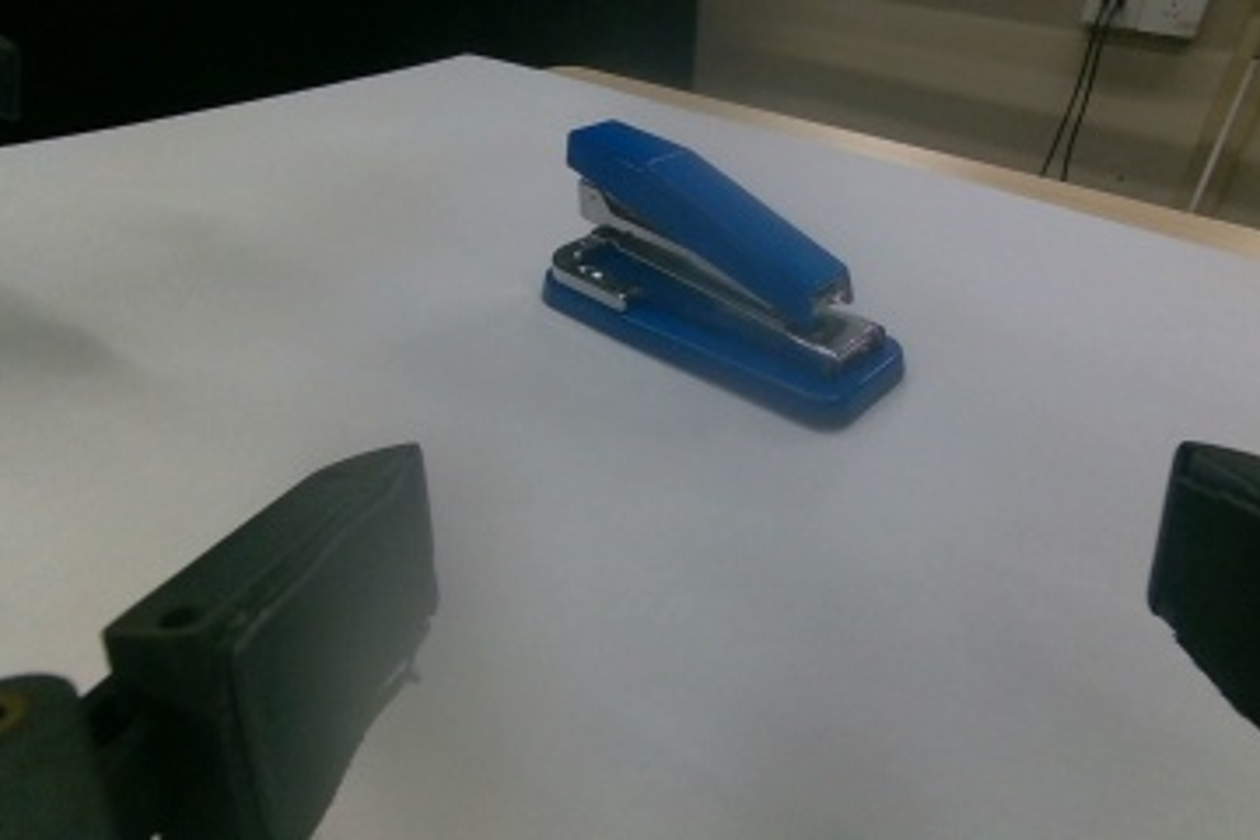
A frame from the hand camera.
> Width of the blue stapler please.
I'd put it at 57 mm.
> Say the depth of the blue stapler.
Around 255 mm.
